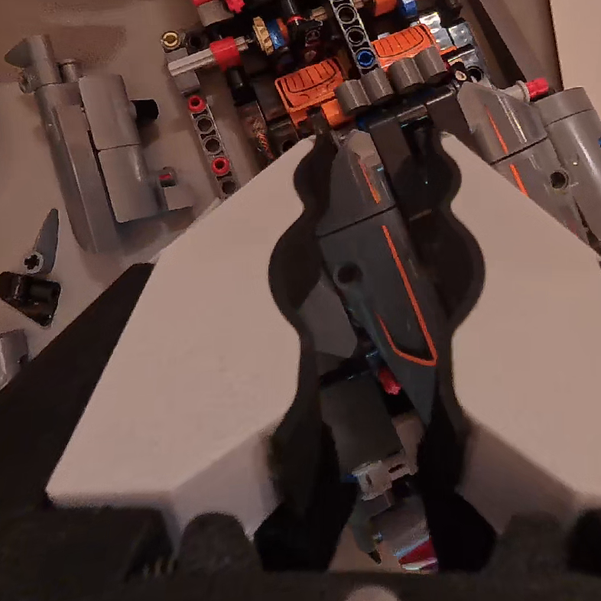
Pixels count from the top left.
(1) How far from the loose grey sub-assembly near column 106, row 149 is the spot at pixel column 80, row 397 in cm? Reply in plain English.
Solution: Roughly 14 cm in a straight line.
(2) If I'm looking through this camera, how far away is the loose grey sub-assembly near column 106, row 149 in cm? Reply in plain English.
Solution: Around 20 cm.
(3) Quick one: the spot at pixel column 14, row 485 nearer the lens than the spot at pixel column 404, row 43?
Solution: yes
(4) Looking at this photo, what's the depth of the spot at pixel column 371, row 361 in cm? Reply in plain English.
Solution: It's about 17 cm away.
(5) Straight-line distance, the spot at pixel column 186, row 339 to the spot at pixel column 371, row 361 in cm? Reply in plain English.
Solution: Approximately 10 cm.
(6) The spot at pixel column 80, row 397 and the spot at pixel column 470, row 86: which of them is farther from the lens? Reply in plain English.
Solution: That would be the spot at pixel column 470, row 86.
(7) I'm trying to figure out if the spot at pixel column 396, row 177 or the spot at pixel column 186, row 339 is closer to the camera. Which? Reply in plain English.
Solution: The nearer one is the spot at pixel column 186, row 339.
